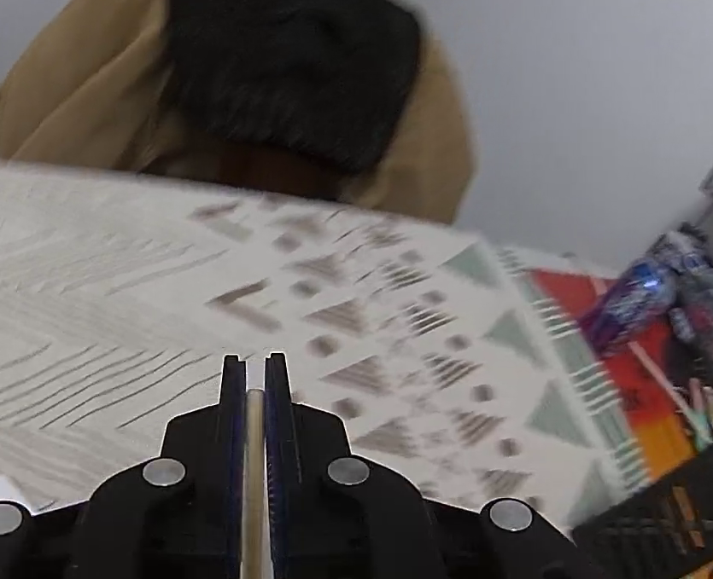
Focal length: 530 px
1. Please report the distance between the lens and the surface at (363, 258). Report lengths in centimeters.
42.8
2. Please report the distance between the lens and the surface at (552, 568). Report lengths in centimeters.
6.3
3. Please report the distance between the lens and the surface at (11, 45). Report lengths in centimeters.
115.7
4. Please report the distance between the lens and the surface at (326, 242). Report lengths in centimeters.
42.0
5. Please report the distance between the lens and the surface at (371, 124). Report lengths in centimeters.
50.2
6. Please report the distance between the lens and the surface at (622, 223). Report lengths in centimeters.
97.6
